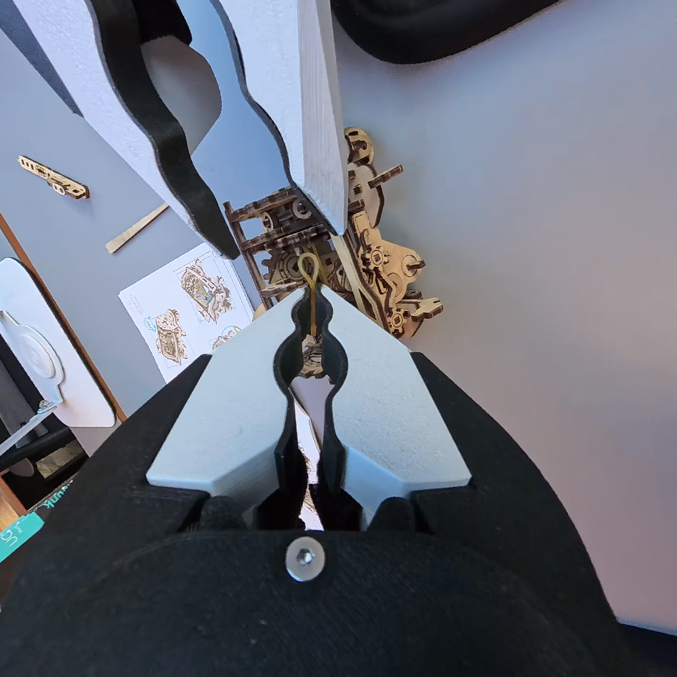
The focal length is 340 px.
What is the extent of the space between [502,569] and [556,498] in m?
0.02

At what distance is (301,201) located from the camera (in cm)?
10.5

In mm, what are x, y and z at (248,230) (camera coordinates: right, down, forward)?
(-59, -70, 212)

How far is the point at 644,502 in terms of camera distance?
0.645 feet

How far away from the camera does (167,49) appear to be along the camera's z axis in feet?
0.36

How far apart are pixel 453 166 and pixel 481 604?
161mm

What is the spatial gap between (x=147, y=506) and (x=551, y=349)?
7.24 inches

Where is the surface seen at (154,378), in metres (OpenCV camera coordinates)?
(-0.188, 0.039, 0.335)

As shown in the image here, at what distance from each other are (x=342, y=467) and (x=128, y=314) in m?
0.31

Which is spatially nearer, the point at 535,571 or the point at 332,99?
the point at 535,571

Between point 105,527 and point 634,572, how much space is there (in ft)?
0.93

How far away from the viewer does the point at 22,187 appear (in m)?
0.28

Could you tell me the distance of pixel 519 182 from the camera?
15.1 cm

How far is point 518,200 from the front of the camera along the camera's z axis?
0.15 metres

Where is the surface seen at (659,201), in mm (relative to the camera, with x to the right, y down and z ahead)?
(122, -53, 138)

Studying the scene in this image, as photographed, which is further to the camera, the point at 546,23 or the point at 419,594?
the point at 546,23

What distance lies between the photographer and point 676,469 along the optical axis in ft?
0.60

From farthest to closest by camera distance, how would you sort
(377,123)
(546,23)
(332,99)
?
(377,123), (546,23), (332,99)

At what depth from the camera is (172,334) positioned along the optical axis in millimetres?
291

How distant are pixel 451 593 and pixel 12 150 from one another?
0.42 meters

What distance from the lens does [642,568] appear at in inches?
8.49

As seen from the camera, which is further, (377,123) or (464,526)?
(377,123)

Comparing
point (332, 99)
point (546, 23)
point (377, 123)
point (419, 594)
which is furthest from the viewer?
point (377, 123)
